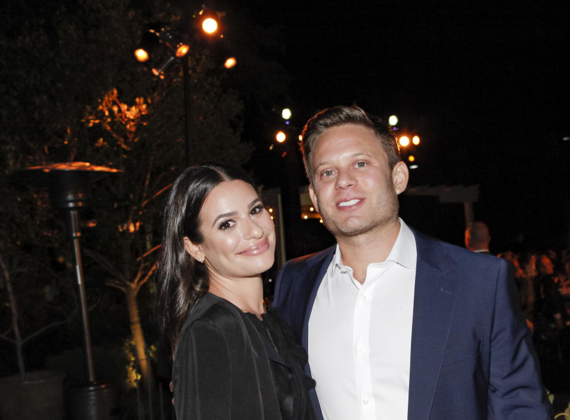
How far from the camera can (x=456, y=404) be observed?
1.96m

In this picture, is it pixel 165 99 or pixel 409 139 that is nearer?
pixel 165 99

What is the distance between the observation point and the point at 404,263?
2.28 metres

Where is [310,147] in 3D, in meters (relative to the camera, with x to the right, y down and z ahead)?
(0.13, -0.31, 2.64)

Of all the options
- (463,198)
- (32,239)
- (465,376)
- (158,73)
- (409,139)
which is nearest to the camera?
(465,376)

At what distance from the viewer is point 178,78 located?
8648 millimetres

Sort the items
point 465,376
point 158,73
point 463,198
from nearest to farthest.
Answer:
point 465,376 → point 158,73 → point 463,198

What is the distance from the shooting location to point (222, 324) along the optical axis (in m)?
2.02

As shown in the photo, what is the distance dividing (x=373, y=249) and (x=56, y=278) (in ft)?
24.9

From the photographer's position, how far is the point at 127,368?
9188 mm

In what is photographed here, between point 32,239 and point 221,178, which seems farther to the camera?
point 32,239

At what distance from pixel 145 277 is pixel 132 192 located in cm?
144

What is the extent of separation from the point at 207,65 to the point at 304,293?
7.29m

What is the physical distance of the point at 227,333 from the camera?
200 cm

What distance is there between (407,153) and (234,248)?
9260mm

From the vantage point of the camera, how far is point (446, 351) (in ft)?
6.57

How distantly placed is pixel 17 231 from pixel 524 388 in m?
7.36

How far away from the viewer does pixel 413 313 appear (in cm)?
211

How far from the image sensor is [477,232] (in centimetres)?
581

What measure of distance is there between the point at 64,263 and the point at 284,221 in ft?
17.8

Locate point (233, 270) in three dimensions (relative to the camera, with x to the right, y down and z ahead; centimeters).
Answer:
(-23, 27, 237)

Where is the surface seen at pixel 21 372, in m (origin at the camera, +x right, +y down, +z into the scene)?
(-3.49, 2.14, 7.03)

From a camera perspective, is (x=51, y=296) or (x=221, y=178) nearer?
(x=221, y=178)
